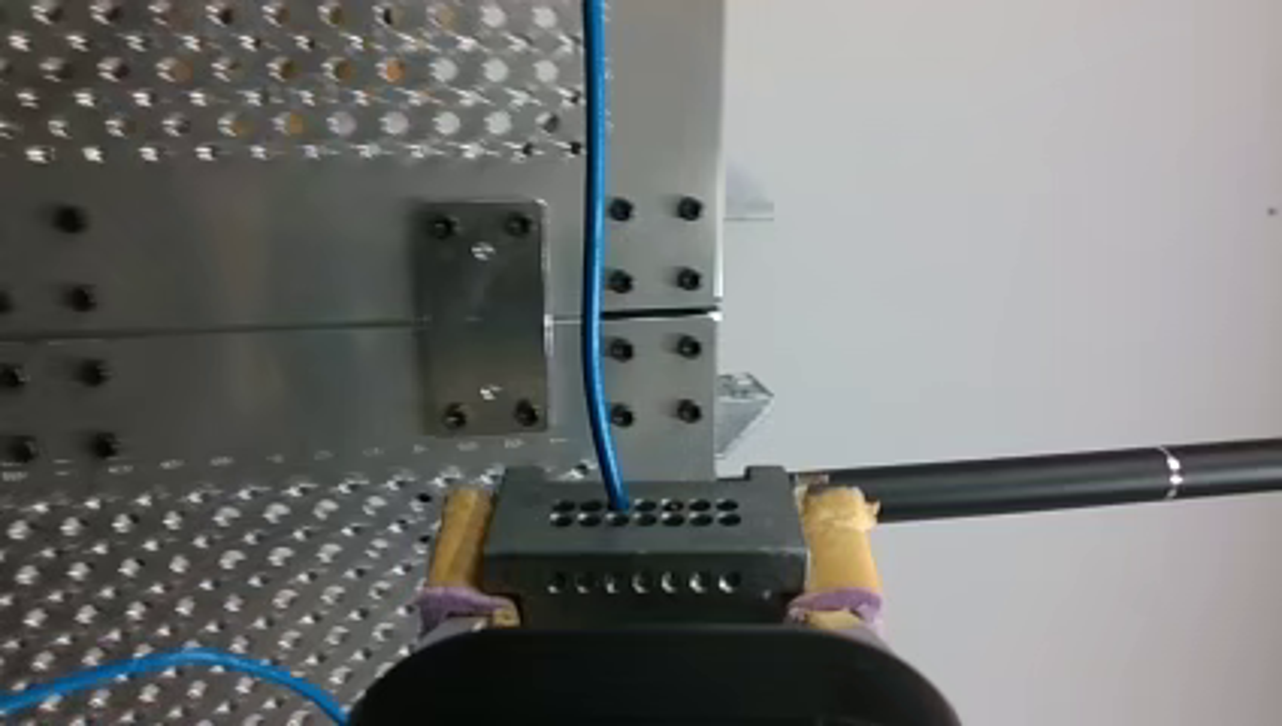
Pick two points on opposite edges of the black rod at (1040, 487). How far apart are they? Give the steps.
Physical size ≈ 2.7 cm
Edge pixels: (1038, 458), (1042, 510)
Apparent size = √((1042 − 1038)² + (510 − 458)²) = 52 px
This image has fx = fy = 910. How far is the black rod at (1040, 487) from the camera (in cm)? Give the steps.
Distance from the camera = focal length × physical size / apparent size = 910 × 2.7 / 52 = 47.2 cm
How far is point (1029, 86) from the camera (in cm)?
42.5
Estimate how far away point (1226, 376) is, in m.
0.48
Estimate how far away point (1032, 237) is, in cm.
44.7
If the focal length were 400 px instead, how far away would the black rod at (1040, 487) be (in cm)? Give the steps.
Distance from the camera = focal length × physical size / apparent size = 400 × 2.7 / 52 = 20.8 cm
